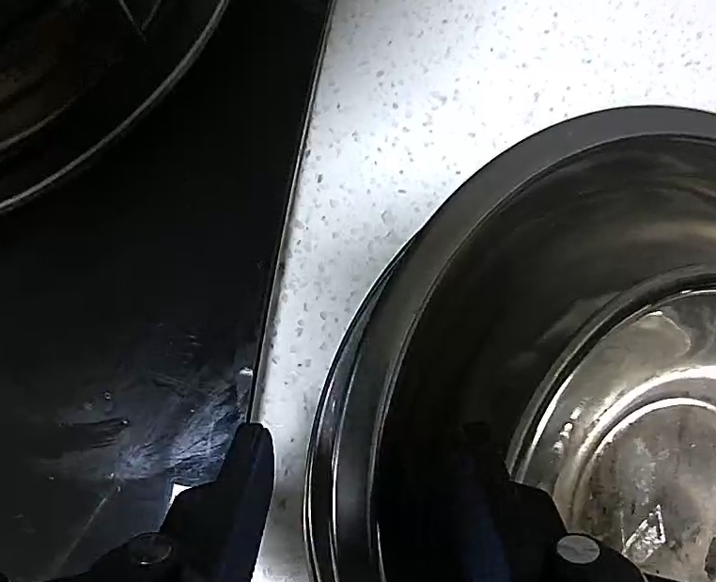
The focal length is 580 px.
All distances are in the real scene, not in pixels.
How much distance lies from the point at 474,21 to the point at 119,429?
7.30 inches

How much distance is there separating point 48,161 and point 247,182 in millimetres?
74

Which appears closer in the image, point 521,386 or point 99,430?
point 521,386

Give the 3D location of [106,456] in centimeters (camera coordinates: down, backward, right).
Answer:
(4.9, -15.7, -7.5)

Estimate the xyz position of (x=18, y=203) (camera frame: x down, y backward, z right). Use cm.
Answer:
(-3.0, -17.3, -11.7)

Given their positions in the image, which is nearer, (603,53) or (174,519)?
(174,519)

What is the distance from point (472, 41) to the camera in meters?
0.194

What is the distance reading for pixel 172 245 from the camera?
0.563 feet

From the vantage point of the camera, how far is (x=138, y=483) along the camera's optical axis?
15.5 centimetres

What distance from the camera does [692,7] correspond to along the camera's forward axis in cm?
20.1

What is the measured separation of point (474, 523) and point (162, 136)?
6.04 inches

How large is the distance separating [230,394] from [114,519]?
53mm

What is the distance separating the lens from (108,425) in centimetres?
15.9

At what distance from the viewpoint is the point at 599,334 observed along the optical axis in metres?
0.136

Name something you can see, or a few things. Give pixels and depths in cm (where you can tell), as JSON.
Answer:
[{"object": "shiny inner bowl", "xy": [685, 441], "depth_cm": 13.7}, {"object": "black glass hob", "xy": [74, 366]}]

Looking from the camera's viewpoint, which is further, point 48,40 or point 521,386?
point 48,40

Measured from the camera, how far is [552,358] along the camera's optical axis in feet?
0.440

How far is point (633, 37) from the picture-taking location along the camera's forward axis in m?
0.196
